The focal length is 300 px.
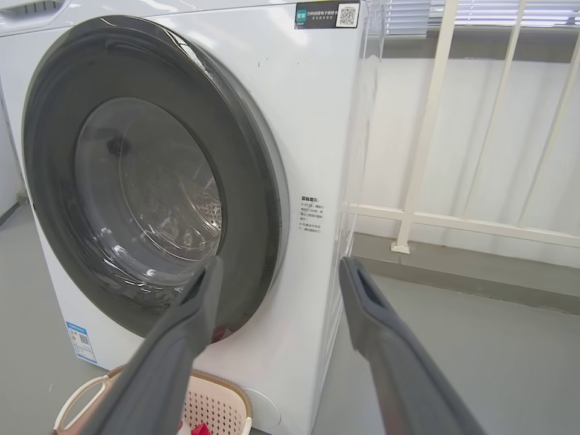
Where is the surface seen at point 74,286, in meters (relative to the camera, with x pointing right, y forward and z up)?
(-0.440, 0.571, -0.141)

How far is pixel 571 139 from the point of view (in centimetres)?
98.7

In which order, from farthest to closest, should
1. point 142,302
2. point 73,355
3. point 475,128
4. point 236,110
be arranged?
point 475,128
point 73,355
point 142,302
point 236,110

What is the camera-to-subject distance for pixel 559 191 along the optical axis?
1.04 m

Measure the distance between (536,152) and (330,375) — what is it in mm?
990

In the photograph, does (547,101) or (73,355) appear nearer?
(73,355)

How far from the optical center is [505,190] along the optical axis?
109.0cm

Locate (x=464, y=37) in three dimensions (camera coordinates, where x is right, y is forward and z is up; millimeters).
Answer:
(554, 962, 575)

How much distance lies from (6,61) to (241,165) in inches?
17.95

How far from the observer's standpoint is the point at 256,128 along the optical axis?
31.8 centimetres

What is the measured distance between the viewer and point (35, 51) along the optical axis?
409 mm

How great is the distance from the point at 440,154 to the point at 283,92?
958 millimetres

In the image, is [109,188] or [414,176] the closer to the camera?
[109,188]

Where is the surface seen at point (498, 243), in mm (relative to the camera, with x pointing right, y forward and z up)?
(818, 1216, -104)

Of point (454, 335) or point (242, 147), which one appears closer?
point (242, 147)

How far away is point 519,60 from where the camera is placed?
0.95m

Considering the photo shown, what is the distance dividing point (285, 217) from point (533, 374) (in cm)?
82.0

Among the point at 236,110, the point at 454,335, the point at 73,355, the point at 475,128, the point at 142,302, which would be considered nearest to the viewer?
the point at 236,110

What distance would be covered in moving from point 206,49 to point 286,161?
0.16m

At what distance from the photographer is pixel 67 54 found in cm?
33.6

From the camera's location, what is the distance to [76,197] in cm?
48.1

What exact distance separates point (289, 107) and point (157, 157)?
245mm

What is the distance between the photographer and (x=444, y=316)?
37.93 inches
